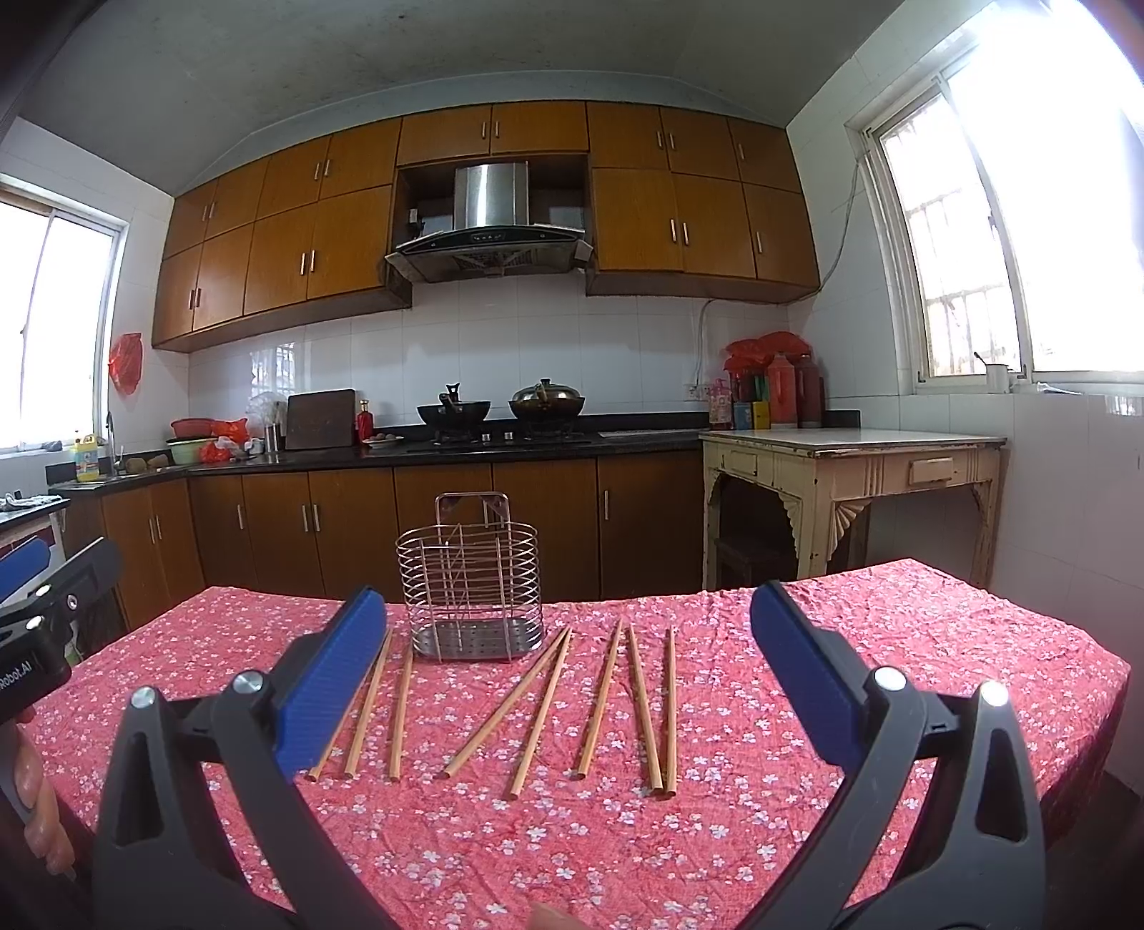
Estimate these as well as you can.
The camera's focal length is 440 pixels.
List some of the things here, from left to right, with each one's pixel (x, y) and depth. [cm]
- red plastic bag: [214, 452]; 166.9 cm
- red plastic bag: [237, 431]; 182.8 cm
- dark cutting board: [322, 419]; 191.1 cm
- red bottle: [365, 426]; 191.0 cm
- black wok: [451, 413]; 162.5 cm
- stainless steel range hood: [492, 234]; 153.1 cm
- red thermos: [780, 372]; 170.5 cm
- red thermos: [809, 398]; 175.3 cm
- wooden side table: [824, 479]; 77.1 cm

